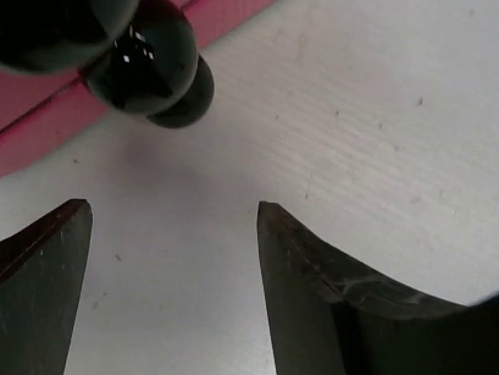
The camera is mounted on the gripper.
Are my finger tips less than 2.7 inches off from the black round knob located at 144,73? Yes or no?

Yes.

